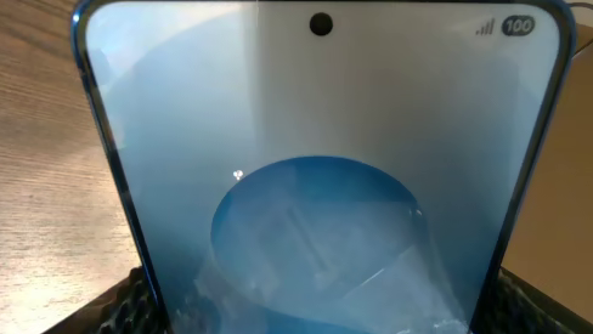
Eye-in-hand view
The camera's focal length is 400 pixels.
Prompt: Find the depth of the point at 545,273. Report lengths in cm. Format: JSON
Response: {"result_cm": 71.1}

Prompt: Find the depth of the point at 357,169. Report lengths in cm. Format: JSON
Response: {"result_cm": 7.2}

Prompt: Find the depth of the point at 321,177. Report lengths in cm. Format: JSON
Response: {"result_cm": 7.4}

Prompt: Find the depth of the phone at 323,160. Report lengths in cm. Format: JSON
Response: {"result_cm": 7.2}

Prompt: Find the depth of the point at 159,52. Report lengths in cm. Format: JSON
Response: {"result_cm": 6.3}

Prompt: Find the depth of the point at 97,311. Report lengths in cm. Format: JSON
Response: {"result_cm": 7.4}

